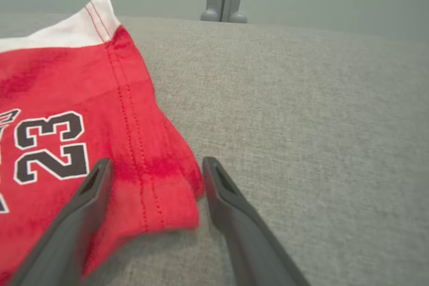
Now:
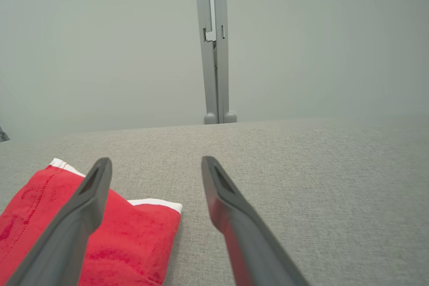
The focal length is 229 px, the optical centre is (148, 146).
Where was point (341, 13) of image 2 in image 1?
out of view
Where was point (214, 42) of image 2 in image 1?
out of view
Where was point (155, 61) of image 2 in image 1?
out of view
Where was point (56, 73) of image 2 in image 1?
out of view
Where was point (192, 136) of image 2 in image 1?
[160, 37]
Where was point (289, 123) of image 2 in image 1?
[348, 37]
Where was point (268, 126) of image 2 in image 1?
[308, 37]
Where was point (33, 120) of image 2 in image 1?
out of view
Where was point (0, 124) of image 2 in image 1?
out of view
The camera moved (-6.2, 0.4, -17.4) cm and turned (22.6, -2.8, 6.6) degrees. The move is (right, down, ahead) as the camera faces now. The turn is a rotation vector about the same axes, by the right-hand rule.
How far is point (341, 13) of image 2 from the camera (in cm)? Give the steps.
Same point in image 1: out of view, so can't triangulate
Estimated depth ≈ 52.7 cm
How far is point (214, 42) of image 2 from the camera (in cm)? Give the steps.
Same point in image 1: out of view, so can't triangulate
Estimated depth ≈ 65.4 cm
